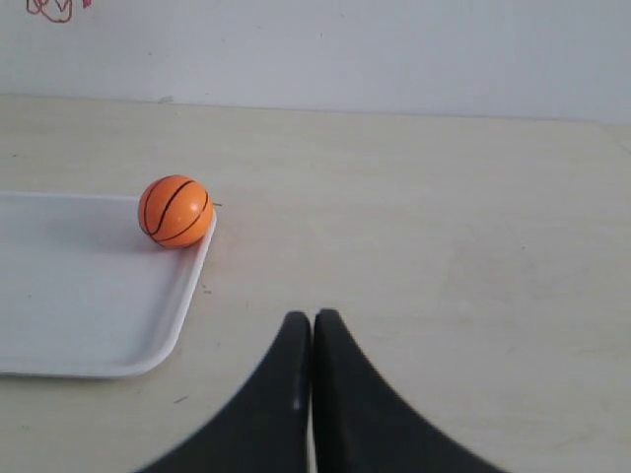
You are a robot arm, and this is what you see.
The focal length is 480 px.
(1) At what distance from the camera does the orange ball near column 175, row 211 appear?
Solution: 38.3 centimetres.
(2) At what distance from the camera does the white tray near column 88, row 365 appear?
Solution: 32.0 centimetres.
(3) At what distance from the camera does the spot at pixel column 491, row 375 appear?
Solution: 32.5 centimetres.
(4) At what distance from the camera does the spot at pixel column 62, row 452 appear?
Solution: 27.3 centimetres.
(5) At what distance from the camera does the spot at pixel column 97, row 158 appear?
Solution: 54.7 centimetres.
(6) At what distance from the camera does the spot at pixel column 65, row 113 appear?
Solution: 64.2 centimetres.
